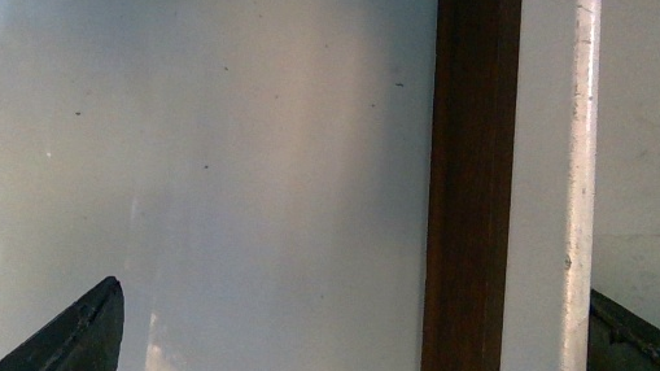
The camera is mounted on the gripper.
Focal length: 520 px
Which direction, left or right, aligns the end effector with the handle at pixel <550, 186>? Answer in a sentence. Relative to the gripper, the handle at pixel <550, 186> is on the right.
